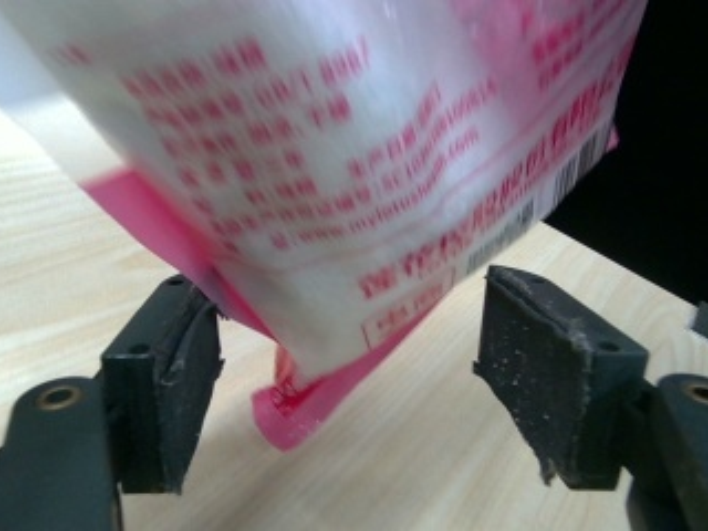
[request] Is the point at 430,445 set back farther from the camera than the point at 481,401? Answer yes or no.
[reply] No.
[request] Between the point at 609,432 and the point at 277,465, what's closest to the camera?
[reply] The point at 609,432.
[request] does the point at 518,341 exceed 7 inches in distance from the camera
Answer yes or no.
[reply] No.
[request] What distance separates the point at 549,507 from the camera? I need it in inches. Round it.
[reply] ~6 inches.
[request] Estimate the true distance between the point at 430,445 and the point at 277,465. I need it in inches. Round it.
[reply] ~2 inches.
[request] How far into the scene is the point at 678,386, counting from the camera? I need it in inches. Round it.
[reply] ~3 inches.
